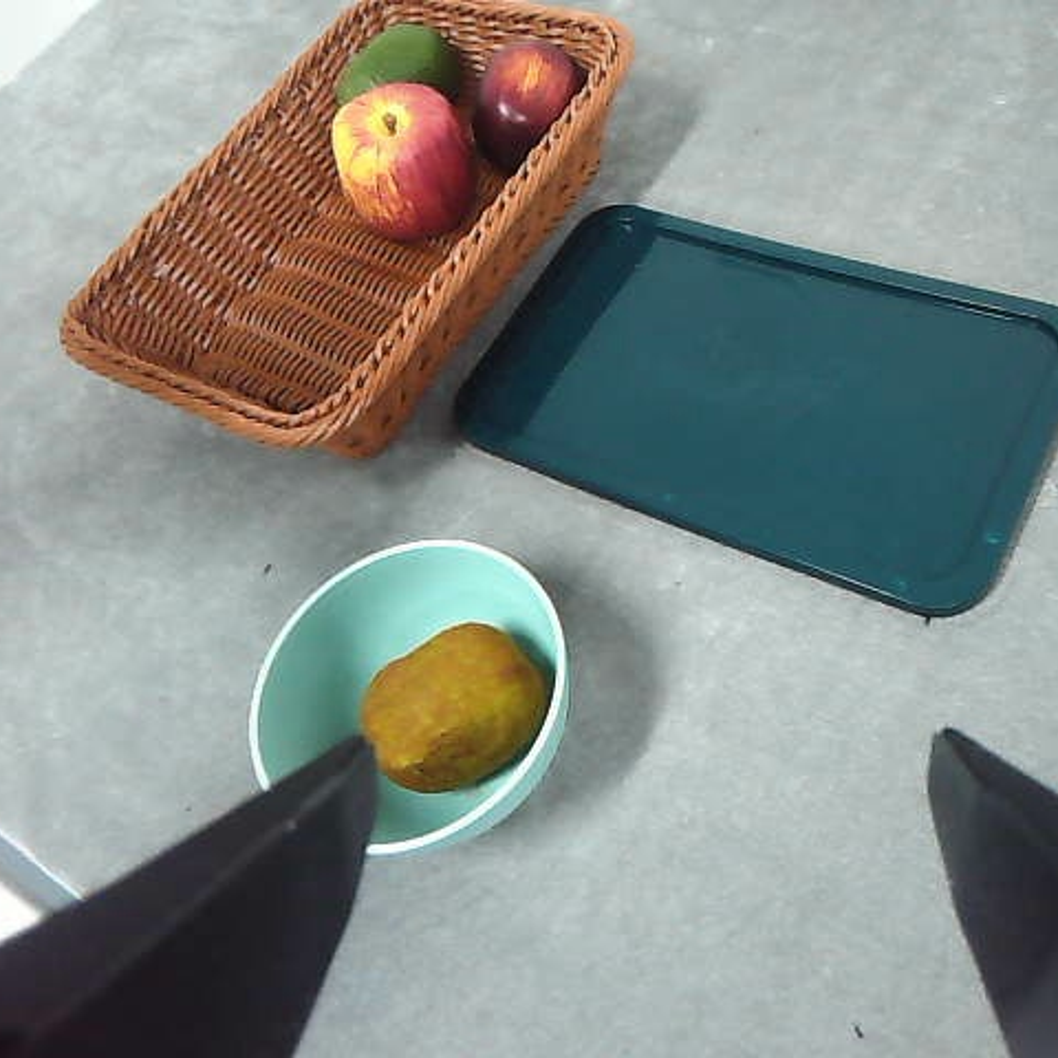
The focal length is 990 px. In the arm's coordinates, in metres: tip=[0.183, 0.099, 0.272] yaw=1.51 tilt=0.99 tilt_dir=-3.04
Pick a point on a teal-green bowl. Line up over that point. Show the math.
Teal-green bowl: at (300, 662)
Going straight down, the gripper lands at: (832, 1039)
Offset right in the image ≈ -0.185 m
Offset up in the image ≈ 0.126 m
Image right, in the arm's axes = (cos(yaw), sin(yaw)) = (cos(1.51), sin(1.51)) = (0.061, 0.998)
Image up, in the arm's axes = (-sin(yaw), cos(yaw)) = (-0.998, 0.061)
Move = offset right × image right + offset up × image up = -0.185 × (0.061, 0.998) + 0.126 × (-0.998, 0.061) = (-0.137, -0.177) m
Target = tip + move = (0.183, 0.099) + (-0.137, -0.177) = (0.046, -0.078) m
Distance to move = √((-0.137)² + (-0.177)²) = 0.224 m
Lined up before the move (within 0.02 m)? 0.224 ≥ 0.02, so no
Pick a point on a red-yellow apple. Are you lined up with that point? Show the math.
Red-yellow apple: at (404, 162)
Going straight down, the gripper lands at: (832, 1039)
Offset right in the image ≈ -0.164 m
Offset up in the image ≈ 0.380 m
Image right, in the arm's axes = (cos(yaw), sin(yaw)) = (cos(1.51), sin(1.51)) = (0.061, 0.998)
Image up, in the arm's axes = (-sin(yaw), cos(yaw)) = (-0.998, 0.061)
Move = offset right × image right + offset up × image up = -0.164 × (0.061, 0.998) + 0.380 × (-0.998, 0.061) = (-0.389, -0.140) m
Target = tip + move = (0.183, 0.099) + (-0.389, -0.140) = (-0.206, -0.041) m
Distance to move = √((-0.389)² + (-0.140)²) = 0.413 m
Lined up (within 0.02 m)? 0.413 ≥ 0.02, so no
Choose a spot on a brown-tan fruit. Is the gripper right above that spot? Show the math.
Brown-tan fruit: at (455, 704)
Going straight down, the gripper lands at: (832, 1039)
Offset right in the image ≈ -0.123 m
Offset up in the image ≈ 0.107 m
Image right, in the arm's axes = (cos(yaw), sin(yaw)) = (cos(1.51), sin(1.51)) = (0.061, 0.998)
Image up, in the arm's axes = (-sin(yaw), cos(yaw)) = (-0.998, 0.061)
Move = offset right × image right + offset up × image up = -0.123 × (0.061, 0.998) + 0.107 × (-0.998, 0.061) = (-0.114, -0.116) m
Target = tip + move = (0.183, 0.099) + (-0.114, -0.116) = (0.069, -0.017) m
Distance to move = √((-0.114)² + (-0.116)²) = 0.163 m
Lined up (within 0.02 m)? 0.163 ≥ 0.02, so no
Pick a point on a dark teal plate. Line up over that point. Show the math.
Dark teal plate: at (787, 395)
Going straight down, the gripper lands at: (832, 1039)
Offset right in the image ≈ 0.007 m (measured parallel to the ground, though from here the point appears left of the landing spot)
Offset up in the image ≈ 0.262 m
Image right, in the arm's axes = (cos(yaw), sin(yaw)) = (cos(1.51), sin(1.51)) = (0.061, 0.998)
Image up, in the arm's axes = (-sin(yaw), cos(yaw)) = (-0.998, 0.061)
Move = offset right × image right + offset up × image up = 0.007 × (0.061, 0.998) + 0.262 × (-0.998, 0.061) = (-0.261, 0.023) m
Target = tip + move = (0.183, 0.099) + (-0.261, 0.023) = (-0.078, 0.122) m
Distance to move = √((-0.261)² + 0.023²) = 0.262 m
Lined up before the move (within 0.02 m)? 0.262 ≥ 0.02, so no
